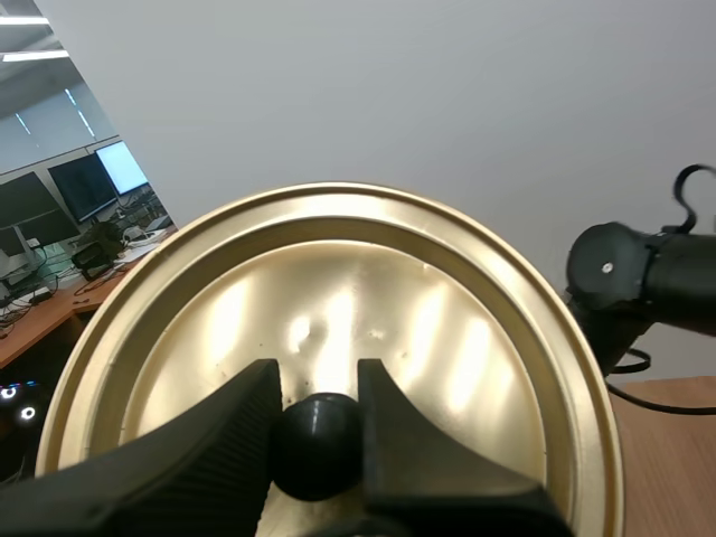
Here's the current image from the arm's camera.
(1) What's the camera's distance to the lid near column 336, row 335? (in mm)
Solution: 145 mm.
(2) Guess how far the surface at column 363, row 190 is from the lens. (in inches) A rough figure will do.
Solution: 6 in.
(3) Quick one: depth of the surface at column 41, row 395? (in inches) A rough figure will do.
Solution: 84 in.
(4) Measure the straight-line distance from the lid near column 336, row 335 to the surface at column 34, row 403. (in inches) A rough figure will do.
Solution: 105 in.
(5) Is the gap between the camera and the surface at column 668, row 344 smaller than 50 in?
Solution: Yes.
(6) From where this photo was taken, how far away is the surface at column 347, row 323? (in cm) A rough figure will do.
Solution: 15 cm.
